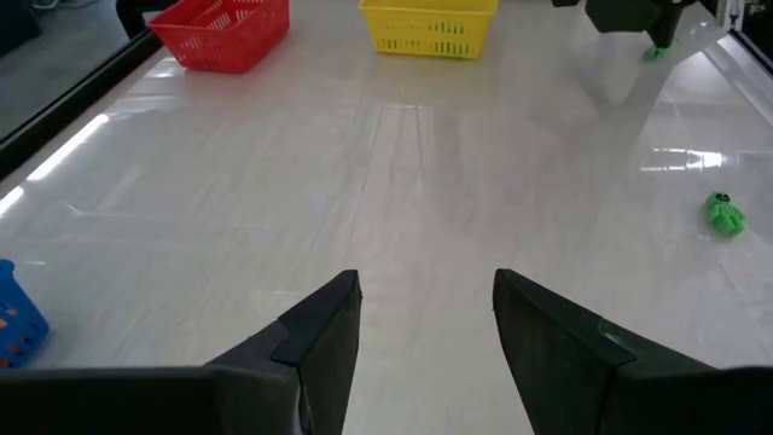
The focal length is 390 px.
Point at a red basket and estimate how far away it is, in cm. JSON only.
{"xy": [219, 34], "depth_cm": 41.5}
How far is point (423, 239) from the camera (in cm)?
27.5
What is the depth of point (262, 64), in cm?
47.2
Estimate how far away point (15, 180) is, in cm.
33.1
